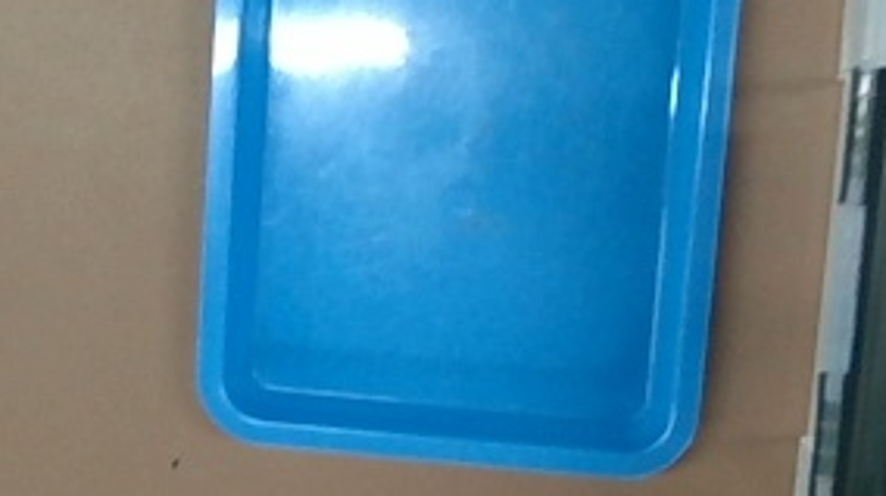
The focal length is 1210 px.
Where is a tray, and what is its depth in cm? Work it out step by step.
Location: (244, 151)
Edges: (212, 113), (725, 156)
Size in pixels = sqrt((725 - 212)^2 + (156 - 113)^2) = 515 px
True size ≈ 26.4 cm
Distance from the camera = focal length * true size / size in pixels = 1210 * 26.4 / 515 = 62.0 cm
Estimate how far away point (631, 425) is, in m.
0.646
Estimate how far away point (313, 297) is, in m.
0.658
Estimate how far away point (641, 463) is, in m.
0.632
